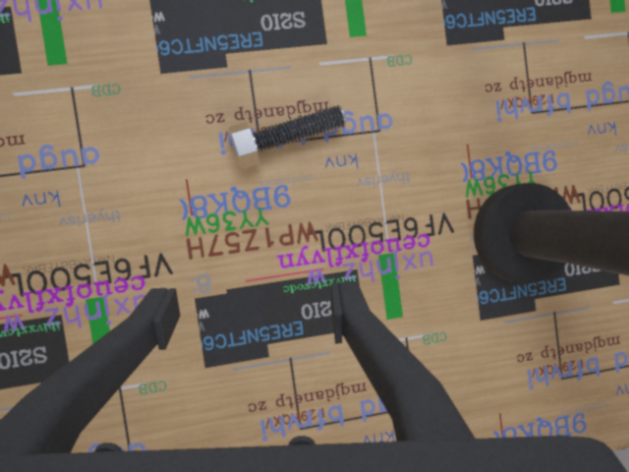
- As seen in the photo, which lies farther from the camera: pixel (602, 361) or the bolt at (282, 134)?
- Pixel (602, 361).
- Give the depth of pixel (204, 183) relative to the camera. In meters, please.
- It's about 0.402 meters away.
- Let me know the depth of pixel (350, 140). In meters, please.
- About 0.416 meters from the camera.
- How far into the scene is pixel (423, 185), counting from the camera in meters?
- 0.426 meters from the camera.
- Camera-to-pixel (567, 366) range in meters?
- About 0.449 meters from the camera.
